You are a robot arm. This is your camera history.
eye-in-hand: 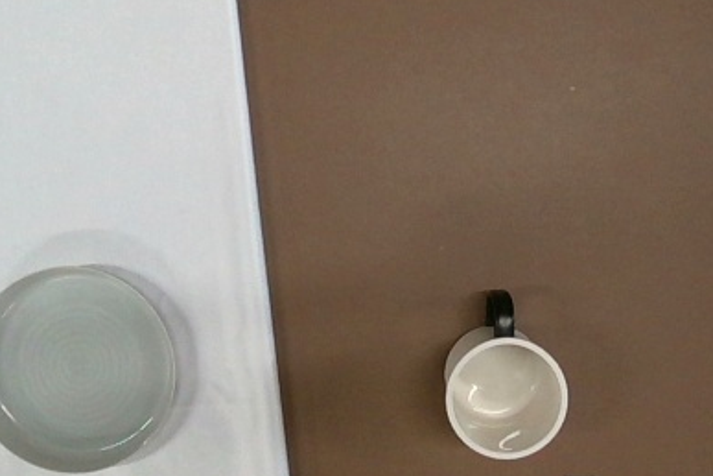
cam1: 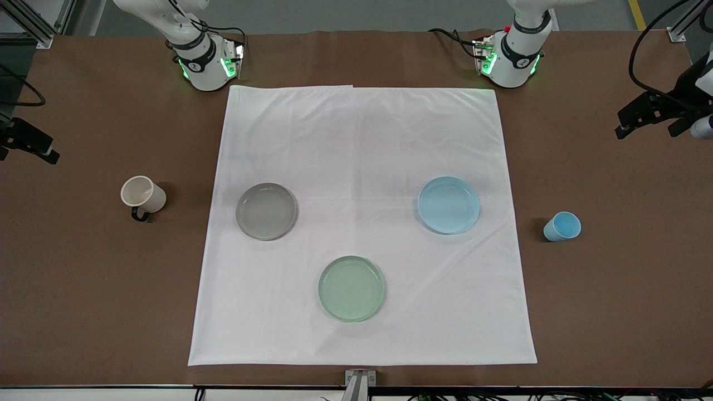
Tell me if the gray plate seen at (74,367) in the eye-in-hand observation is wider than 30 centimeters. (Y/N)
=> N.
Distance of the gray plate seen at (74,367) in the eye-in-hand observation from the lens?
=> ~63.2 centimeters.
